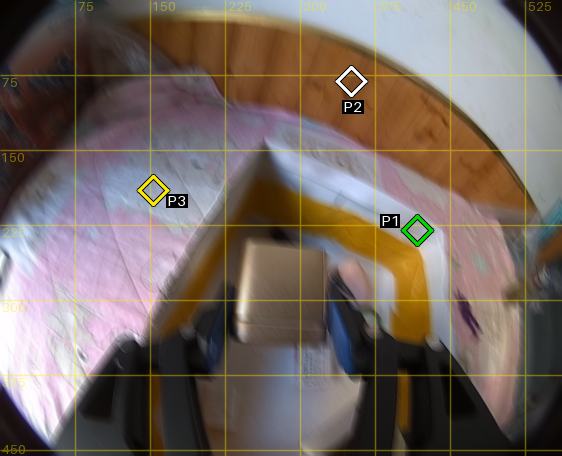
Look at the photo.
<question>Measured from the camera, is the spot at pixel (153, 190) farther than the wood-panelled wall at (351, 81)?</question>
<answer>no</answer>
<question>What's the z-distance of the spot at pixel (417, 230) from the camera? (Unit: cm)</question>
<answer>21.0</answer>
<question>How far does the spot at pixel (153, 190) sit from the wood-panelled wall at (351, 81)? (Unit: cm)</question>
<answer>44.5</answer>
